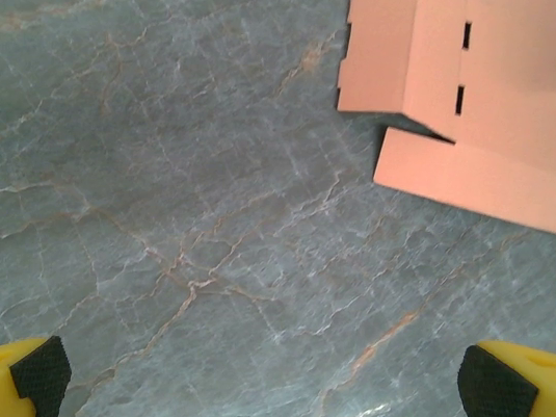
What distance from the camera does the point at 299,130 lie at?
24.3 cm

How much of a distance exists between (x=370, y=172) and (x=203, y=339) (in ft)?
0.46

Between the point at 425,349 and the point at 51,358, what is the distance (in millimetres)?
222

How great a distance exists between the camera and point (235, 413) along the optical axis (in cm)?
20.9

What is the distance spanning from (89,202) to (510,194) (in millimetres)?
259

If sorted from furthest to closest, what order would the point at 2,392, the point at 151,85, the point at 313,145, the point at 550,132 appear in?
the point at 550,132
the point at 313,145
the point at 151,85
the point at 2,392

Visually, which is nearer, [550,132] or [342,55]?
[342,55]

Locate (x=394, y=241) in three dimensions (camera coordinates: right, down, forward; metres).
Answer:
(0.071, 0.020, 0.254)

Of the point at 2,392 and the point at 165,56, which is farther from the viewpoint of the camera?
the point at 165,56

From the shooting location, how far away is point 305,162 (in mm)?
241

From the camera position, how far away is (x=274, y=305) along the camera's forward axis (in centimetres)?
22.4

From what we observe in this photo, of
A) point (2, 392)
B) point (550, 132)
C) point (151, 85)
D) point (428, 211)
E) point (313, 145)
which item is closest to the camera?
point (2, 392)

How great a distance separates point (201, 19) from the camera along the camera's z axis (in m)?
0.23

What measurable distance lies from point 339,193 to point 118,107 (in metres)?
0.13

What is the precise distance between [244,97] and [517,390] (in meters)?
0.20

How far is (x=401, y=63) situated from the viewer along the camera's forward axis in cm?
24.2

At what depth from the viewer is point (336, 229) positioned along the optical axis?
0.24 m

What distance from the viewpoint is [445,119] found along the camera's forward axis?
0.26m

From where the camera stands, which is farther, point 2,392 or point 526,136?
point 526,136

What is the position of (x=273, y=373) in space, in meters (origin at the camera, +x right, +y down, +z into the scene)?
(-0.002, 0.088, 0.219)

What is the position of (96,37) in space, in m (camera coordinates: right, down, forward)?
(-0.096, -0.090, 0.211)

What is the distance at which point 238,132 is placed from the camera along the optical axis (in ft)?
0.76

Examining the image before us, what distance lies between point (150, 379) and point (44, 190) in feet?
0.35
